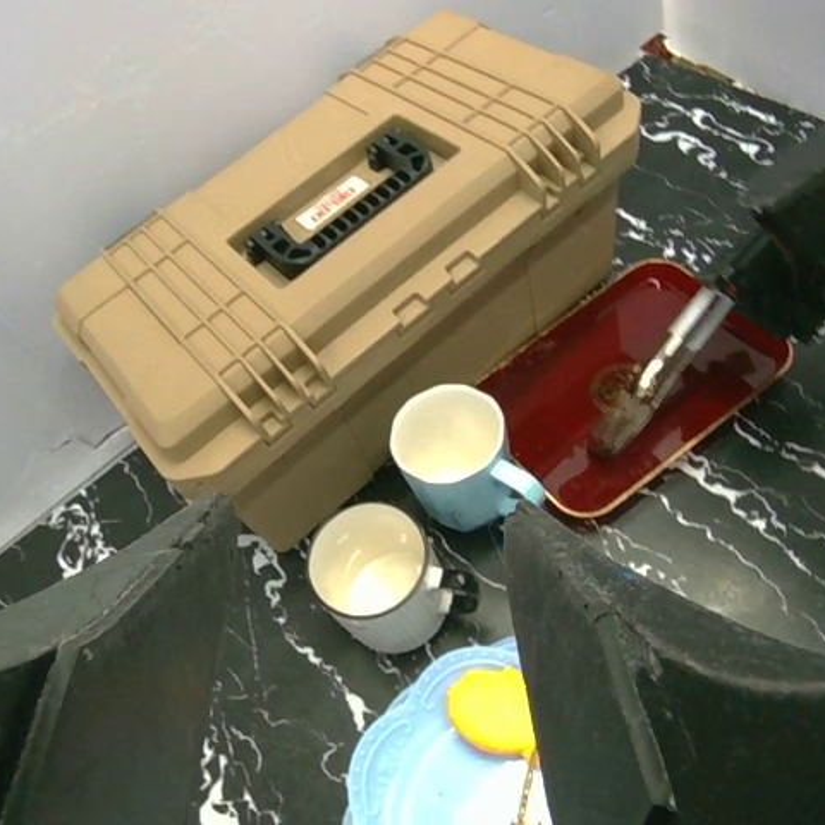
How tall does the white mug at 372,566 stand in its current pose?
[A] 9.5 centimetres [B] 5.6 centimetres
[A] 9.5 centimetres

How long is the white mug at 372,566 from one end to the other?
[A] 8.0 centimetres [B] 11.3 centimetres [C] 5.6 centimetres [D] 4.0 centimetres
[B] 11.3 centimetres

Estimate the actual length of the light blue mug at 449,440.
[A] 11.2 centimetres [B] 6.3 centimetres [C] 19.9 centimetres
[A] 11.2 centimetres

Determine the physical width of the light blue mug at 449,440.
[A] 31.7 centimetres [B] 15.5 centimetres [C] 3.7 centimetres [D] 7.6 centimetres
[D] 7.6 centimetres

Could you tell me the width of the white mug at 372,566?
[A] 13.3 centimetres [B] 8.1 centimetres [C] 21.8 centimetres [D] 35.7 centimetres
[B] 8.1 centimetres

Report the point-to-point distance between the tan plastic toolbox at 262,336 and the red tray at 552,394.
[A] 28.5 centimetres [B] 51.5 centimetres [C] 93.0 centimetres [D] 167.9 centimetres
[A] 28.5 centimetres

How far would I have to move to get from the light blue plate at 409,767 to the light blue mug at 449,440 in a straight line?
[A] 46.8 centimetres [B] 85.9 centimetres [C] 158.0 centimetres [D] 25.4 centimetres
[D] 25.4 centimetres

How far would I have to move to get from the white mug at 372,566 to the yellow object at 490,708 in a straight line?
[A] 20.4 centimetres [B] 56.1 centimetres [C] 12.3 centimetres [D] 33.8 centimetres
[A] 20.4 centimetres

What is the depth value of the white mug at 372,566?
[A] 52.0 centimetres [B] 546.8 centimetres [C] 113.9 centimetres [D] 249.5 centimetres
[A] 52.0 centimetres

